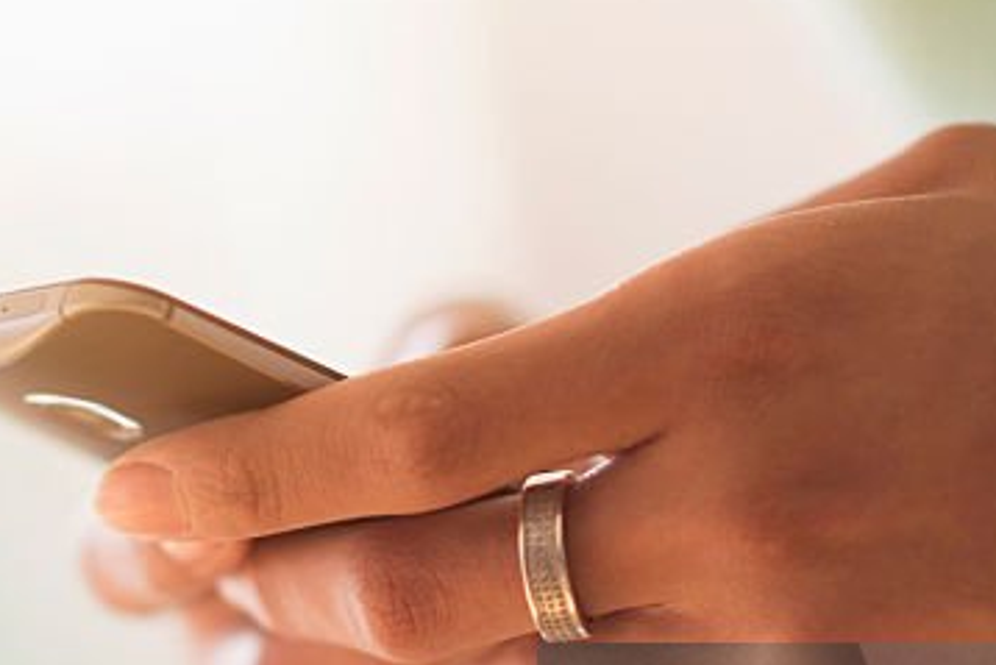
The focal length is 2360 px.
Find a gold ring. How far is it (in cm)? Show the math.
Position in the image: (546, 557)
Edge pixels: (535, 471), (560, 644)
Span in pixels = √((560 - 535)² + (644 - 471)²) = 175 px
True span ≈ 2.1 cm
Depth = focal length · true span / span in pixels = 2360 · 2.1 / 175 = 28.3 cm
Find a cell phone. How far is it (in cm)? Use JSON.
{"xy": [98, 360], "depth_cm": 30.0}
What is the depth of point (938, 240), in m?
0.260
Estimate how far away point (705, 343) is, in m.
0.262
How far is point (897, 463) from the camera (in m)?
0.257
